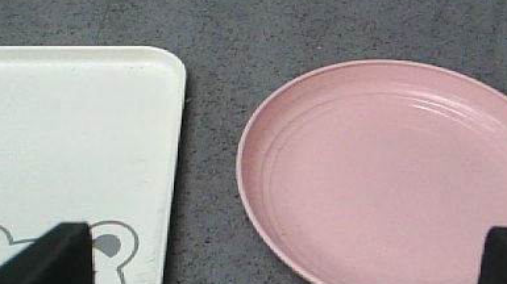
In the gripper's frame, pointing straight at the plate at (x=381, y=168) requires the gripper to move down.
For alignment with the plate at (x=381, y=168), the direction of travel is right.
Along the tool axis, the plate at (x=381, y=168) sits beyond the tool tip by 10.7 inches.
